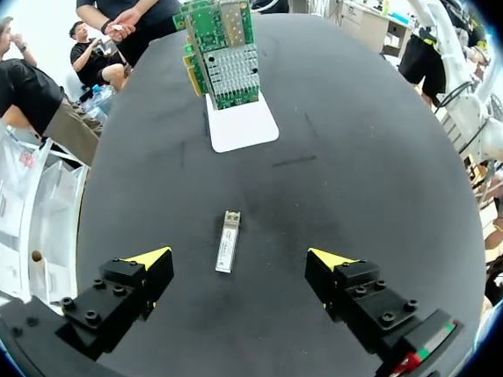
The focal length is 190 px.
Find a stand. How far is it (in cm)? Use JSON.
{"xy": [243, 126], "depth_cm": 22.2}
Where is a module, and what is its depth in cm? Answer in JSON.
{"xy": [228, 242], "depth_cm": 15.9}
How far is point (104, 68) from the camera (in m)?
1.136
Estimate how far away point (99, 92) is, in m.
1.170
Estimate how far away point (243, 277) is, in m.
0.151
